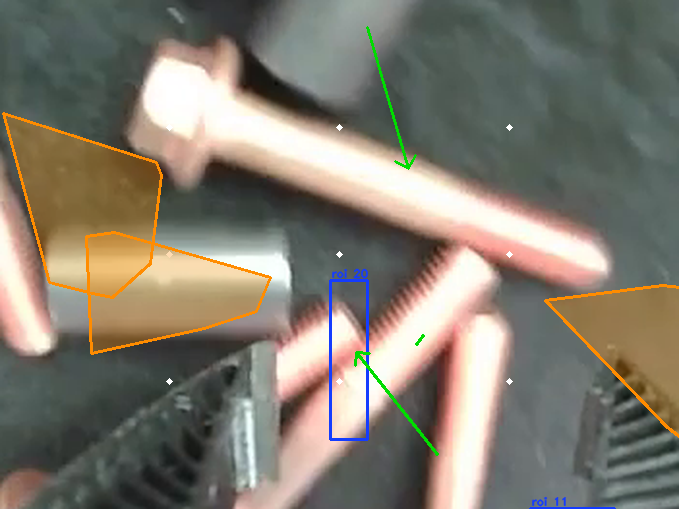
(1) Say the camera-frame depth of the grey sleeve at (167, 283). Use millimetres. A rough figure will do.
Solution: 122 millimeters.
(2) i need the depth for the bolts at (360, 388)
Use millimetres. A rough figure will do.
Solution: 135 millimeters.
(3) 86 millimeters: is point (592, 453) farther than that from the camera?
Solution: Yes.
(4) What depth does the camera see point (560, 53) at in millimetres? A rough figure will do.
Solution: 120 millimeters.
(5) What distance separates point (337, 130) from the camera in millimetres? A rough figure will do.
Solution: 119 millimeters.
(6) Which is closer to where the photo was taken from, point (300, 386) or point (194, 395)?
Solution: Point (194, 395).
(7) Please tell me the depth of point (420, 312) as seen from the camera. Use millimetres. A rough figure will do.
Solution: 131 millimeters.
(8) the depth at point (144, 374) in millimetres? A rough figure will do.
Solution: 143 millimeters.
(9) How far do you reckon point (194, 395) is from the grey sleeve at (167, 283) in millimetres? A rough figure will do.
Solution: 16 millimeters.
